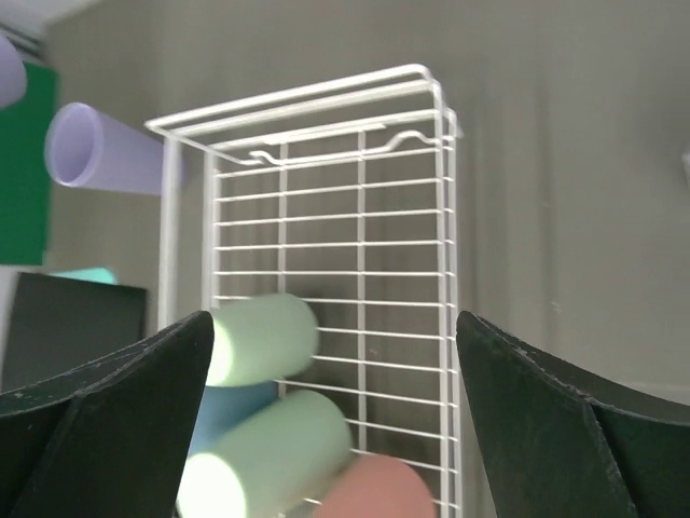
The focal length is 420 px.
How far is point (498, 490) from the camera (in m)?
0.110
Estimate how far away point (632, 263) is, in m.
0.325
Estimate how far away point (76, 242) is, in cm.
63.1
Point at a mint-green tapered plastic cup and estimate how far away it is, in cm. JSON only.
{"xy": [266, 334], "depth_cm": 33.2}
